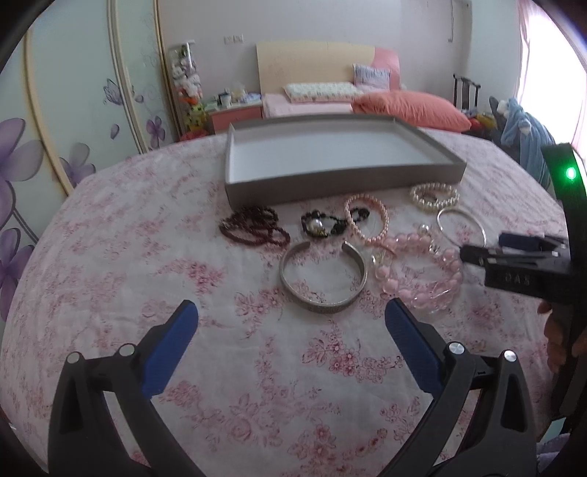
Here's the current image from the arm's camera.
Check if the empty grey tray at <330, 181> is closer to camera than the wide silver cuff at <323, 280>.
no

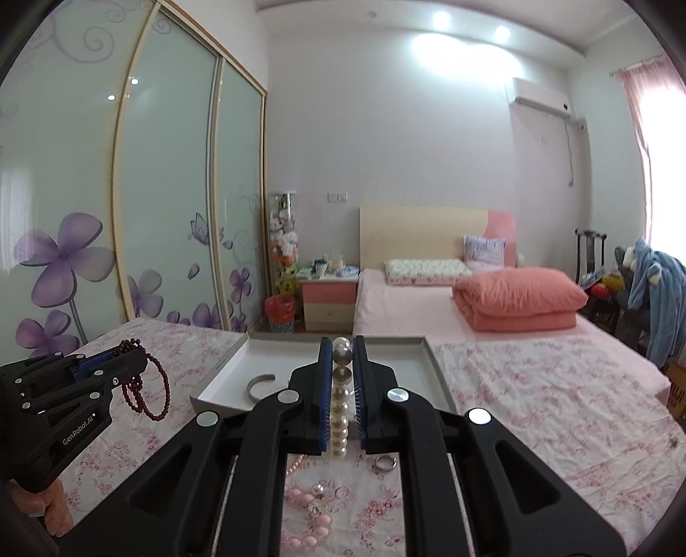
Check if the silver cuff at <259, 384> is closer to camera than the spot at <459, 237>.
yes

